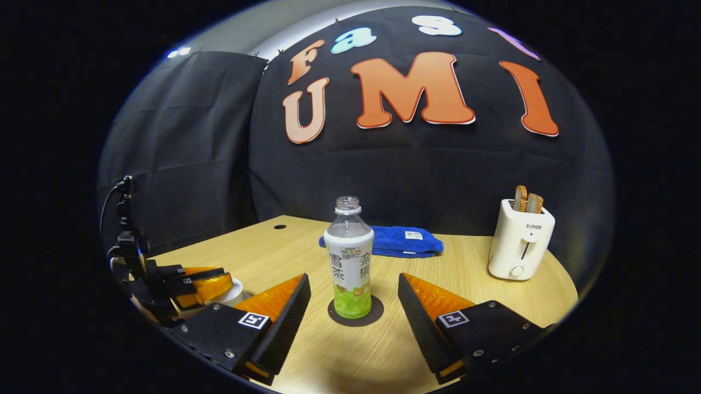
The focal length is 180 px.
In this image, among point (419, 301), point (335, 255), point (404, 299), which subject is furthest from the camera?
point (335, 255)

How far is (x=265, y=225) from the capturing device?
681 mm

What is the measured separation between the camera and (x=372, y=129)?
47.2 cm

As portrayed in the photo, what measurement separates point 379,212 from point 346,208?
370mm

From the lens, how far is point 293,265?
0.373 meters

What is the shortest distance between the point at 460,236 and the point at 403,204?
21.7cm

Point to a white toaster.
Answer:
(519, 238)

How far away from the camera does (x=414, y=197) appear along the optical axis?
1.532 feet

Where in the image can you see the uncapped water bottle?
[349, 257]

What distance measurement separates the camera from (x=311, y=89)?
0.564 m

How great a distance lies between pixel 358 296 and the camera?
0.628ft

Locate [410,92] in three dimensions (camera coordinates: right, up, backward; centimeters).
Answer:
(16.0, 33.8, -37.5)

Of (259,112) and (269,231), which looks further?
(259,112)

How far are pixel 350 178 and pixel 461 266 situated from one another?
428mm

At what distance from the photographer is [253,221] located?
954 millimetres

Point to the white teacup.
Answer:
(235, 292)

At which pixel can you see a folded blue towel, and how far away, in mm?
(391, 241), 426 mm

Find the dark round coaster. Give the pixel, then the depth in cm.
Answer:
(374,312), 21.7 cm

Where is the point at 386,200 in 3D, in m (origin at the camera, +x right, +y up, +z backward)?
(0.103, 0.005, -0.516)

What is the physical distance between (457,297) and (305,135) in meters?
0.696

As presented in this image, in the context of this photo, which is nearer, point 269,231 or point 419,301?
point 419,301

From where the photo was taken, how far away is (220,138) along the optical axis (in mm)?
756
